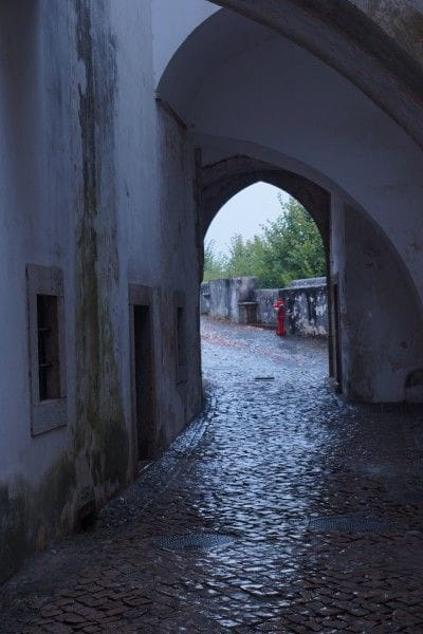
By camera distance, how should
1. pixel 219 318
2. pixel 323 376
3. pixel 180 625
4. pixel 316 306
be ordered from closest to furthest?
pixel 180 625 < pixel 323 376 < pixel 316 306 < pixel 219 318

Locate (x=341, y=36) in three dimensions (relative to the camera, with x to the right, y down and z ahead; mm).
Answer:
(778, -1686, 6336)

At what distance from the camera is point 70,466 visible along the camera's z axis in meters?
7.52

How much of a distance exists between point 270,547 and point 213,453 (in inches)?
172

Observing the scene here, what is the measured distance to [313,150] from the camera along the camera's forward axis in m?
13.1

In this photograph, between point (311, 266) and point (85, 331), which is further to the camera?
point (311, 266)

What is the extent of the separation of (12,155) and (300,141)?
7.37 metres

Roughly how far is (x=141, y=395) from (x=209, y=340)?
17.7 meters

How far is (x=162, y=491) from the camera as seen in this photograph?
29.5ft

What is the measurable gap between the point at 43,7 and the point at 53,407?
107 inches

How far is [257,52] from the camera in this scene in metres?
13.3

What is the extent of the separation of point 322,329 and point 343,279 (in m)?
12.3

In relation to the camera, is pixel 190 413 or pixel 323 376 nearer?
pixel 190 413

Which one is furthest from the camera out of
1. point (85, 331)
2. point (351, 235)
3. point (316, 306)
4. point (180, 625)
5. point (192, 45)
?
point (316, 306)

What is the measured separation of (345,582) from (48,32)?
4.22 meters

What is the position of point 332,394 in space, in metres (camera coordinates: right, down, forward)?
(1.90, 1.22, 16.52)

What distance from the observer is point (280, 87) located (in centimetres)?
1338

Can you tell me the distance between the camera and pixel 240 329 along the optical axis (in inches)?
1271

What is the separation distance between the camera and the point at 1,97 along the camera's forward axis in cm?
609

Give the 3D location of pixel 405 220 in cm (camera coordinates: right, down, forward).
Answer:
(231, -115, 1257)

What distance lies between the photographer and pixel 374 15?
5.36 meters

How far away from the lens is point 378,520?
7.33 m

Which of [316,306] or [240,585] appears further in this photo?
[316,306]
